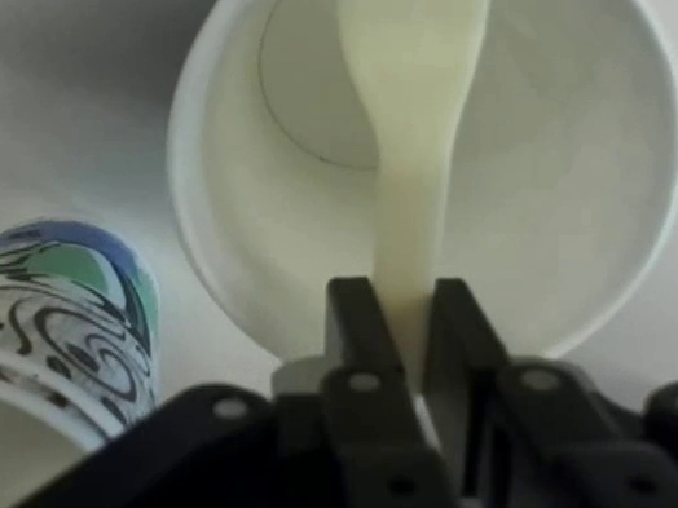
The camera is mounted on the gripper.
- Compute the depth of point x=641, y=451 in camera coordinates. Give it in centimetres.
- Roughly 10.9 centimetres
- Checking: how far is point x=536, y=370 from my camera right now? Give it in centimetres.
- Roughly 13.4 centimetres
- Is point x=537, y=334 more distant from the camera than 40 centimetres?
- No
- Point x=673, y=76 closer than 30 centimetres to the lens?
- Yes
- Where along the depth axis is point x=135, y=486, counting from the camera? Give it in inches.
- Roughly 4.0 inches
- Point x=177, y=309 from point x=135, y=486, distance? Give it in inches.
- Roughly 7.7 inches
